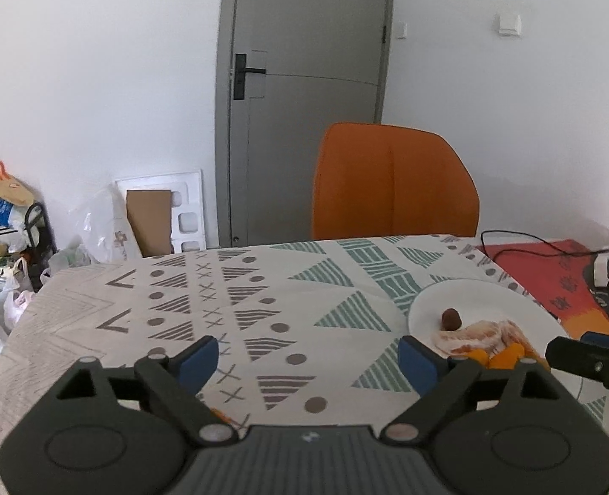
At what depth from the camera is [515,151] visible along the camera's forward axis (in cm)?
84.6

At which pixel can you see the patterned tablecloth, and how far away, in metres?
[269,304], 0.342 metres

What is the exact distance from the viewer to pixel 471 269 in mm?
436

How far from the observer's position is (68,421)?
0.049 m

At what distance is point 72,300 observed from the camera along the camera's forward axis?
31.7 cm

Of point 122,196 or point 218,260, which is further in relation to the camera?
point 122,196

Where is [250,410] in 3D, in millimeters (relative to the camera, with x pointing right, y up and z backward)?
(-44, -128, -226)

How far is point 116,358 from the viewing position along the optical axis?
252 mm

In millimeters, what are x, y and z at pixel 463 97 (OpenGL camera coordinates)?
(617, 597, -1029)

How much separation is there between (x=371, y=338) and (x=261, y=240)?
4.963 feet

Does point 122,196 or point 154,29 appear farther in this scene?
point 122,196

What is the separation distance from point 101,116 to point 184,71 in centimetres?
46.0

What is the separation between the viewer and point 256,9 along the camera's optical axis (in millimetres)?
1194

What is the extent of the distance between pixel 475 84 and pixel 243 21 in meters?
1.068

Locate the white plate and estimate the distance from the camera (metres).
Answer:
[483, 295], 0.336 metres

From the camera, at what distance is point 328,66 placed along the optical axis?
143.2cm

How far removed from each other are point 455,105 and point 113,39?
1567 millimetres

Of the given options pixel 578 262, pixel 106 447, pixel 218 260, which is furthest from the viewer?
pixel 578 262

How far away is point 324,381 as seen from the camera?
0.829 ft
